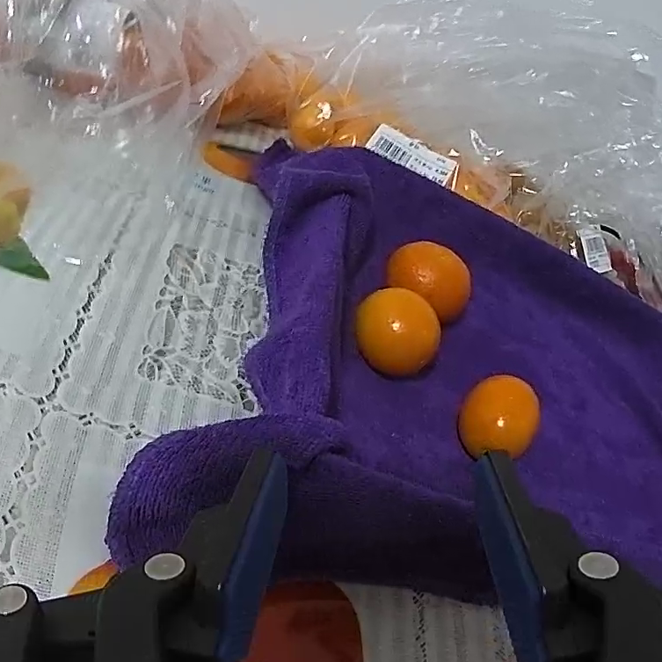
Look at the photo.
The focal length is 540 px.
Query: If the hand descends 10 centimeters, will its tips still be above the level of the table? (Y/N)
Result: N
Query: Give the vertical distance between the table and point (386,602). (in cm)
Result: Around 0.0 centimeters
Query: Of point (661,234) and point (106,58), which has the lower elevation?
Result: Point (106,58)
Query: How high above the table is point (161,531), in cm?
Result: Around 1.5 centimeters
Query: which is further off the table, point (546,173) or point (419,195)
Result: Point (546,173)
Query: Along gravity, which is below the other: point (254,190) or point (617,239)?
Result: Point (254,190)
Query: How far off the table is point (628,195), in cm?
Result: Around 7.9 centimeters
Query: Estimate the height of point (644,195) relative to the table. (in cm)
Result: Around 8.7 centimeters
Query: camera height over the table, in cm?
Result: Around 14.2 centimeters
